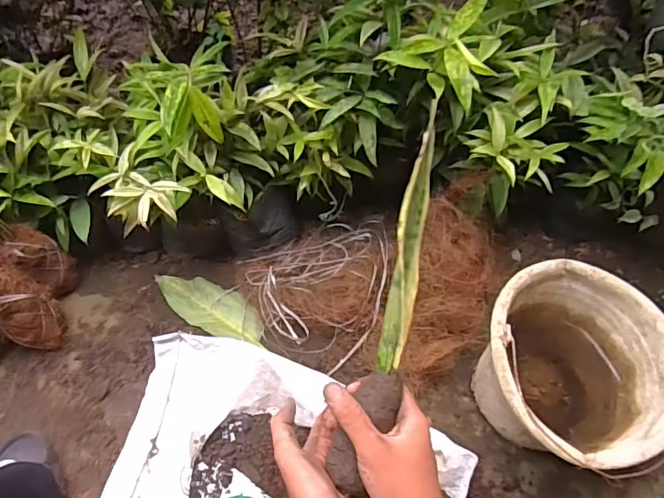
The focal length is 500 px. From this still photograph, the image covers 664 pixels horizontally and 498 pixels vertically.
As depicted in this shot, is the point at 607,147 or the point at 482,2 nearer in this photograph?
the point at 482,2

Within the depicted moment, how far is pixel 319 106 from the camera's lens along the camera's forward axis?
2.352 feet

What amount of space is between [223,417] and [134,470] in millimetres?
137

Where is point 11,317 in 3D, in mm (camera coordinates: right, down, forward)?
(-458, 97, 649)

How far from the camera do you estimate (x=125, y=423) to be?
0.680 metres

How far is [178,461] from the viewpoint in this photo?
2.073ft

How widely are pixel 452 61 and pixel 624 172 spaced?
304mm

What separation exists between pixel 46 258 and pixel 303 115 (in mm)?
455

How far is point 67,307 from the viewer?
0.771 m

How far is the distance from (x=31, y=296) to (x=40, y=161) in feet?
0.705

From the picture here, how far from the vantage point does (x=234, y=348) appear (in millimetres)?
721

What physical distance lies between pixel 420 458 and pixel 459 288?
1.303 ft

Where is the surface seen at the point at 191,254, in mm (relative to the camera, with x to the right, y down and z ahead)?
(-252, 11, 860)

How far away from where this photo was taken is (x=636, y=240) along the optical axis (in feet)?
3.040

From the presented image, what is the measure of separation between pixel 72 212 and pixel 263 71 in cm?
36.9

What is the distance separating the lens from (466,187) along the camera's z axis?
78.8 centimetres

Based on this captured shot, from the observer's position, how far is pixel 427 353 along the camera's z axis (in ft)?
2.330

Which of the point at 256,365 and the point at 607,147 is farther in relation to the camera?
the point at 607,147

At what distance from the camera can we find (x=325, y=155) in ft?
2.558

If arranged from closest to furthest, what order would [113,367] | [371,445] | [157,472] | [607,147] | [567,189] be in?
[371,445]
[157,472]
[113,367]
[607,147]
[567,189]

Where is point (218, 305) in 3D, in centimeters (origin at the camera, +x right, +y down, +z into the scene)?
(-19.1, 9.4, 80.3)

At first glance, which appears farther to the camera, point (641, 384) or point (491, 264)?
point (491, 264)

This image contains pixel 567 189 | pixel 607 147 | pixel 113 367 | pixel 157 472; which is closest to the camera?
pixel 157 472
